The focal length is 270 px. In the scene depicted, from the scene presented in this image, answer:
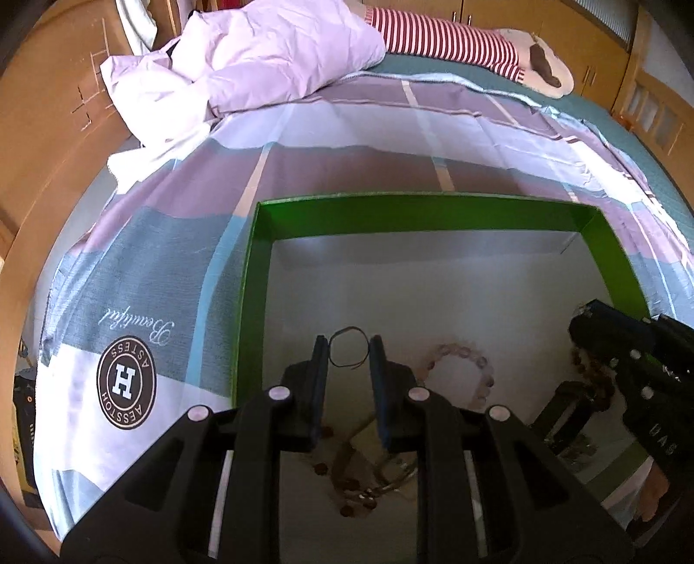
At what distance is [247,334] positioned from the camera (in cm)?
11.3

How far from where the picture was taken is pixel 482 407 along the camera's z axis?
0.14 m

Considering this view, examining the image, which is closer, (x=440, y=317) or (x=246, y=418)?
(x=246, y=418)

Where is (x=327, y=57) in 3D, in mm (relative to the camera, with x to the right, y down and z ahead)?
(-33, -380, 349)

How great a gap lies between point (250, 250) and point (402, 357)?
0.373ft

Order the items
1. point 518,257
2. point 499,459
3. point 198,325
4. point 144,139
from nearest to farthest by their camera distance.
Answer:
point 499,459 < point 198,325 < point 518,257 < point 144,139

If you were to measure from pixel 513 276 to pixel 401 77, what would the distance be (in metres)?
0.47

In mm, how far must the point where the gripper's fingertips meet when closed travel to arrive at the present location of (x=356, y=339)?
43

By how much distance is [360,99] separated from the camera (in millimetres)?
367

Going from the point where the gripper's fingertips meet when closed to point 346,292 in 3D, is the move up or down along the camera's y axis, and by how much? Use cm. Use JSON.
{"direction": "up", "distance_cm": 2.3}

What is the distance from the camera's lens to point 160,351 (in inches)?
6.50

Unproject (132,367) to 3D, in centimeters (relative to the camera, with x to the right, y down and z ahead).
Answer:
(-17.6, 7.5, 15.6)

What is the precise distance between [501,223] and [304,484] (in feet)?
0.70

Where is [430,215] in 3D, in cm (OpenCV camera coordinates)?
(5.2, -3.7, 15.6)

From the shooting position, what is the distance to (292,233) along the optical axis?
16.3 cm

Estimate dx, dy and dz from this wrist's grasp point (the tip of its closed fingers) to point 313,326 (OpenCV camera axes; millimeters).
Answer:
(-22, -1, 46)

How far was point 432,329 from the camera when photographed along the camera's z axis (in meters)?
0.17

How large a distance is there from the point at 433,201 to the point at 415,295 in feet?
0.23

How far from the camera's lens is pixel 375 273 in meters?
0.19

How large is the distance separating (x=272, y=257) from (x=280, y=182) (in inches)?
4.50

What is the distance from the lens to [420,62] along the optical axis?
538mm

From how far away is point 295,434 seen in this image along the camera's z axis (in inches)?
2.53

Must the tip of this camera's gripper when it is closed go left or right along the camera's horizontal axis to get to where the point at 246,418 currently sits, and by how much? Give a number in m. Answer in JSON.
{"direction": "left", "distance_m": 0.028}

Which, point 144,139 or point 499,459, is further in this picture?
point 144,139

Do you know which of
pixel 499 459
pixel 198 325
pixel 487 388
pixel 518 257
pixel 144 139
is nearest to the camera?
pixel 499 459

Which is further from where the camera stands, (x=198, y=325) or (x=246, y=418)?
(x=198, y=325)

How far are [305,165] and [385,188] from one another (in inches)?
3.61
